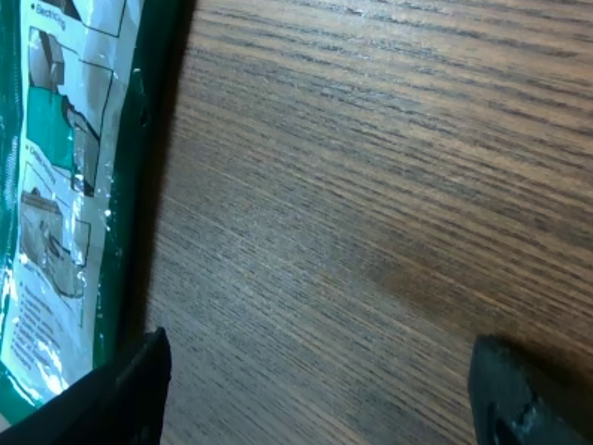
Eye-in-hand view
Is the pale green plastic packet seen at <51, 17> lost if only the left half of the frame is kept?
no
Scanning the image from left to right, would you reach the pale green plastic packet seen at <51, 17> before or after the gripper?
before
